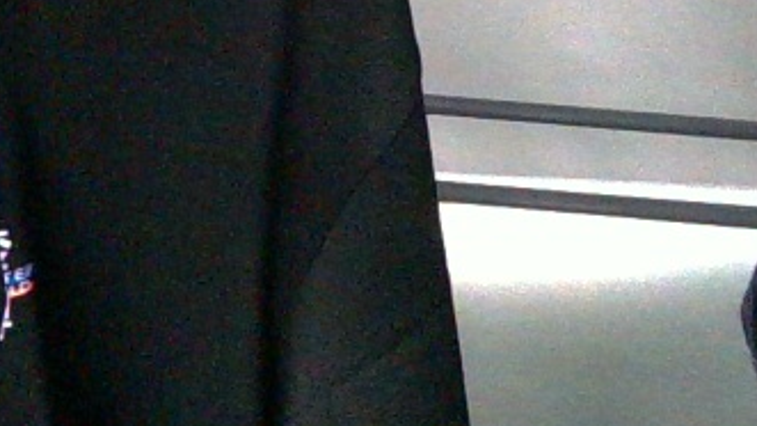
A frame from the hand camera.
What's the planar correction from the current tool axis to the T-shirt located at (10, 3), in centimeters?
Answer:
8.6 cm left, then 3.6 cm down
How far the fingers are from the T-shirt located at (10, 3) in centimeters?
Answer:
approx. 18.2 cm
